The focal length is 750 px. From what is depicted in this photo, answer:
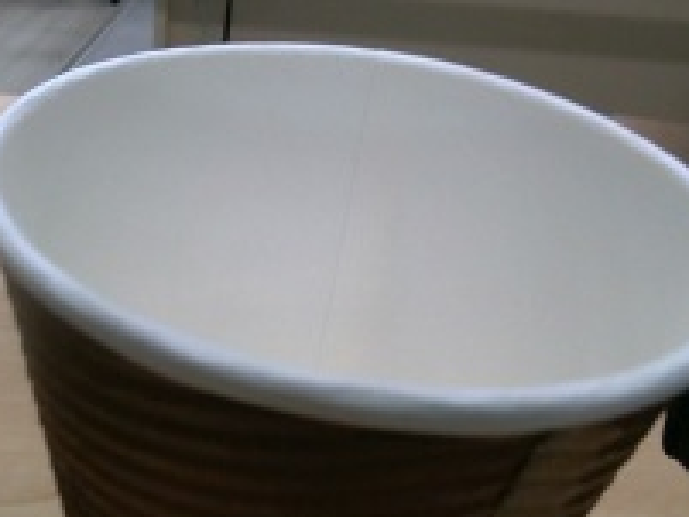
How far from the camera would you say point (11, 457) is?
0.177m

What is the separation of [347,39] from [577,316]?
1400 mm

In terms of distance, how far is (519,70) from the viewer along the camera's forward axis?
1502mm

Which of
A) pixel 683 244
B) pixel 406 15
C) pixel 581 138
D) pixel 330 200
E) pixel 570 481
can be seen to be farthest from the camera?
pixel 406 15

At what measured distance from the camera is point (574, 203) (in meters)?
0.115

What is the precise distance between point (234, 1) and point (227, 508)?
56.32 inches

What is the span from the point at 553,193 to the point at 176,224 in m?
0.060

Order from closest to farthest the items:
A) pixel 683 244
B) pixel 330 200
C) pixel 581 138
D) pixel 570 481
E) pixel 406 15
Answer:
pixel 570 481 → pixel 683 244 → pixel 581 138 → pixel 330 200 → pixel 406 15

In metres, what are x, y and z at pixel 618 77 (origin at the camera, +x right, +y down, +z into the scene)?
(0.518, -0.349, 1.520)

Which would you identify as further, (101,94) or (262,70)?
(262,70)

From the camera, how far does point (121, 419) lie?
0.211ft

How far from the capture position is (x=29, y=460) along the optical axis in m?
0.177

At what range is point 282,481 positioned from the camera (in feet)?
0.202

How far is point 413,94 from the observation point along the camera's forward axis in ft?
0.424

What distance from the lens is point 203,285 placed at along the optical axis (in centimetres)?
12.9

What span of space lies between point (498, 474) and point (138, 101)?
80 mm

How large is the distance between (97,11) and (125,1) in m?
0.207

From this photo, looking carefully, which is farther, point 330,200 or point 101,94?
point 330,200

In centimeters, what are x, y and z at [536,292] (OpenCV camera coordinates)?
(2.9, 0.5, 11.9)

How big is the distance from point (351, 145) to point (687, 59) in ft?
5.109

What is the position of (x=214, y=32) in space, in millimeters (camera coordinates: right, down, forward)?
(-251, -433, 1408)

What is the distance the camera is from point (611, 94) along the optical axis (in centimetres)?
154.0

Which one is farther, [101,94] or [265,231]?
[265,231]
